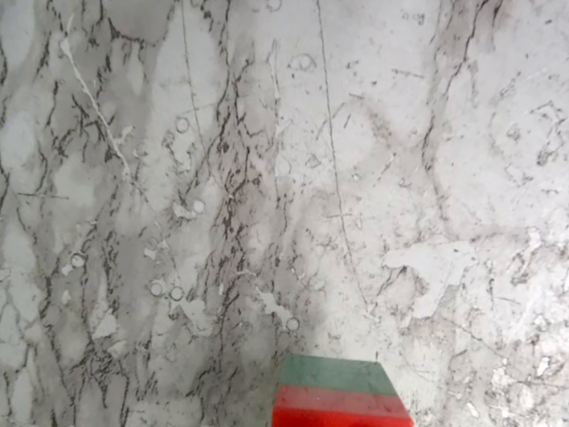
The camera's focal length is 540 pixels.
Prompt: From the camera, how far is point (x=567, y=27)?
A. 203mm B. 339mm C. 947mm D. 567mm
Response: A. 203mm

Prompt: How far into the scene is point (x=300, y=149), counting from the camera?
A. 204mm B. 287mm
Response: A. 204mm

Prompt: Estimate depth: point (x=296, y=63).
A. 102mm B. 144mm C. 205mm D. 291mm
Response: C. 205mm

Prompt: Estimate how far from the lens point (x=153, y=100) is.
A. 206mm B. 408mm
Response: A. 206mm

